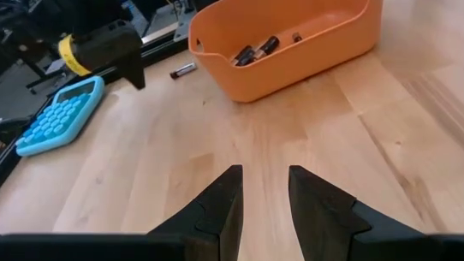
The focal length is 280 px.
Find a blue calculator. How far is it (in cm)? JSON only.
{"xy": [56, 117], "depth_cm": 43.8}
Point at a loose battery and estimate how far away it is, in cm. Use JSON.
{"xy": [184, 72], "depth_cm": 43.3}
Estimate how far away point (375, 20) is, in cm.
26.9
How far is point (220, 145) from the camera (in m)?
0.281
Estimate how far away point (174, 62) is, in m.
0.482
